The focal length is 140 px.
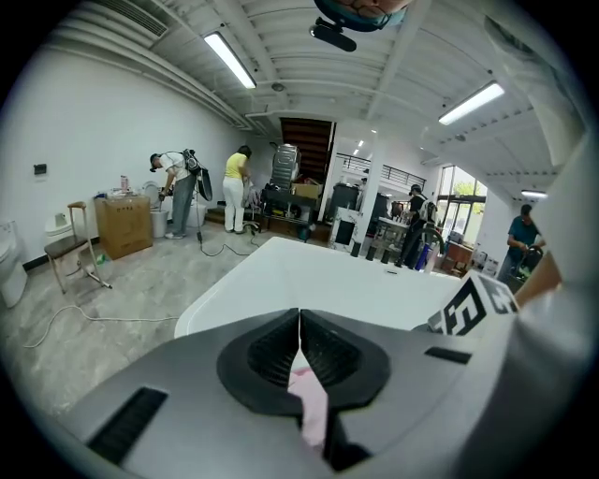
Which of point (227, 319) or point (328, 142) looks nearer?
point (227, 319)

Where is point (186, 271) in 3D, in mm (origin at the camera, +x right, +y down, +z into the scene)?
(-1130, 334, 1207)

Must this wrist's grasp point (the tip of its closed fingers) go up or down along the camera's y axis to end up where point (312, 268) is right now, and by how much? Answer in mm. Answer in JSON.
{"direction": "down", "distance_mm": 92}

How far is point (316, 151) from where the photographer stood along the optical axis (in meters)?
3.54

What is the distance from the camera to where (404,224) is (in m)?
2.66

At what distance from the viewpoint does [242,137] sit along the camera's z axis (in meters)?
3.57

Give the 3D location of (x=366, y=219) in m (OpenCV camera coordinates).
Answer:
(1.433, -0.412, 2.751)

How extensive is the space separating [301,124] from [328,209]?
2259mm

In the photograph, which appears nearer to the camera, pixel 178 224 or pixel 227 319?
pixel 227 319

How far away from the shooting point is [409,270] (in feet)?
2.43

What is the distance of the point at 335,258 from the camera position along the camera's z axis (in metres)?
0.74

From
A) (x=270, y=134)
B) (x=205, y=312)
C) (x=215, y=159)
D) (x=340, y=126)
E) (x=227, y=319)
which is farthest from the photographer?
(x=270, y=134)

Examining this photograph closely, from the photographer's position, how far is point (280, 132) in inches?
142.97

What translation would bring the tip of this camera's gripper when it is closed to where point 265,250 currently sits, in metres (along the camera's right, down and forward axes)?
(-0.162, 0.000, 0.553)

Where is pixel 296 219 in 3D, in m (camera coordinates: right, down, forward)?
(-0.028, -0.426, 3.012)

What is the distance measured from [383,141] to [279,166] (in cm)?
232.4

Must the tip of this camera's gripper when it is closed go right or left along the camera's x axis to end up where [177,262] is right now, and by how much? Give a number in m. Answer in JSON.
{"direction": "left", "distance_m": 1.351}

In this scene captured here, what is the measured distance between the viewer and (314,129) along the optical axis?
116.72 inches

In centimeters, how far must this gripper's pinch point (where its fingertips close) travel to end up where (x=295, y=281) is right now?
56.9

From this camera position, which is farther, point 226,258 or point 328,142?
point 328,142

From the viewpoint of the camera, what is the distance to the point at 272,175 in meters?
3.12

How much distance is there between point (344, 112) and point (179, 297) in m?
3.79

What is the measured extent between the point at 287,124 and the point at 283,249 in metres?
3.72

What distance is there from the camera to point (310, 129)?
2988 mm

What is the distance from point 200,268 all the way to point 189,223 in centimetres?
152.6

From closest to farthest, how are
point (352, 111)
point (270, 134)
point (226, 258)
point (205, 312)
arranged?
point (205, 312) < point (226, 258) < point (352, 111) < point (270, 134)

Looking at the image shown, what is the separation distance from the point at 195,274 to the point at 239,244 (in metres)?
0.92
